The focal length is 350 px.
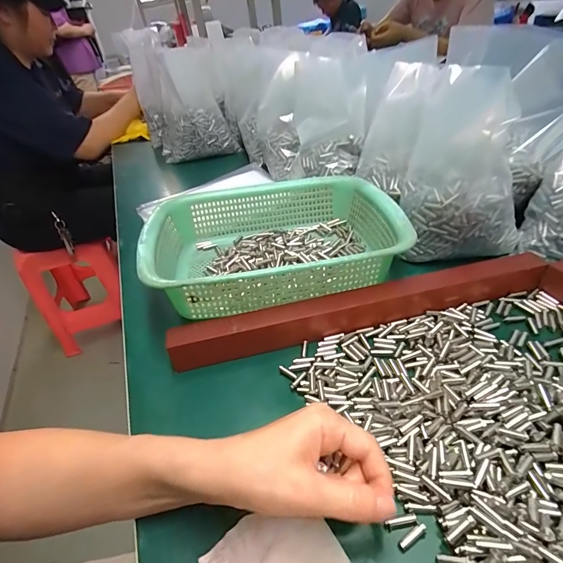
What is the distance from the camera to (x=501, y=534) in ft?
0.699

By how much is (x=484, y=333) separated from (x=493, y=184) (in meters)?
0.169

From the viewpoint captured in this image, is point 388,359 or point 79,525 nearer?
point 79,525

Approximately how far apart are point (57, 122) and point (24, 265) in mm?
533

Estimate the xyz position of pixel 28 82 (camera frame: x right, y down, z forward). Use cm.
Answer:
(-64.5, -50.9, 90.1)

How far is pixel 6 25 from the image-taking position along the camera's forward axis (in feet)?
2.778

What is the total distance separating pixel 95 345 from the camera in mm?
1420

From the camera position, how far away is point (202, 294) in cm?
35.9

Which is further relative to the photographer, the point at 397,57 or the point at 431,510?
the point at 397,57

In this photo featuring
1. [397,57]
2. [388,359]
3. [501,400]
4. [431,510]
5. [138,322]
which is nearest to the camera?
[431,510]

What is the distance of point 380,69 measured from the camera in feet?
1.679

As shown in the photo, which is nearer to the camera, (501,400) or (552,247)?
(501,400)

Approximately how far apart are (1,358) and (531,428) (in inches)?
67.28

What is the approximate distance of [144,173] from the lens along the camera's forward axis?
0.878 metres

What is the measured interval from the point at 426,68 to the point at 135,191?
2.264 feet

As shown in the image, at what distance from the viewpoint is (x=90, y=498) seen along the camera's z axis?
24.3cm

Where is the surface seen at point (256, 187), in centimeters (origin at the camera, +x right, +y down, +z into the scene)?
(-3.6, -13.6, 51.4)

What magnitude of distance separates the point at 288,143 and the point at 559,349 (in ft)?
1.727

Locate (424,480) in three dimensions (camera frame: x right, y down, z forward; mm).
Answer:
(98, 137, 243)

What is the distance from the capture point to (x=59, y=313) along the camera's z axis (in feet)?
4.428

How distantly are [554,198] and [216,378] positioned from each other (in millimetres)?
426

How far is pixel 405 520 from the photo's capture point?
234mm

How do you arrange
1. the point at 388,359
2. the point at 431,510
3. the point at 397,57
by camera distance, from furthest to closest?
the point at 397,57, the point at 388,359, the point at 431,510
